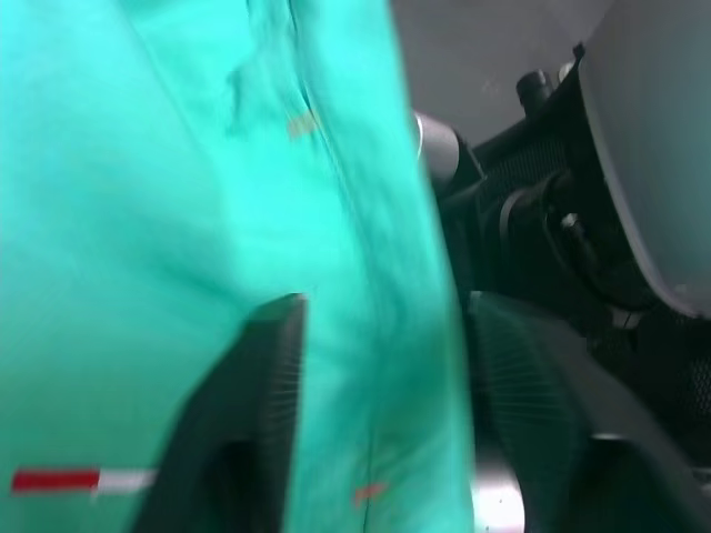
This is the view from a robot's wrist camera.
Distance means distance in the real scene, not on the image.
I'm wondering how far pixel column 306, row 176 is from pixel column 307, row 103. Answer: They're about 0.021 meters apart.
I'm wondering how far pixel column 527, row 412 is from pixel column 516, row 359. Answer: They're about 0.010 meters apart.
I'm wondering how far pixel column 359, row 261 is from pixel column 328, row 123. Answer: They're about 0.041 meters apart.
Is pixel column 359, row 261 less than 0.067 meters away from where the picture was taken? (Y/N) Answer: N.
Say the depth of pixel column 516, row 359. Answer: Pixel column 516, row 359 sits about 0.083 meters away.
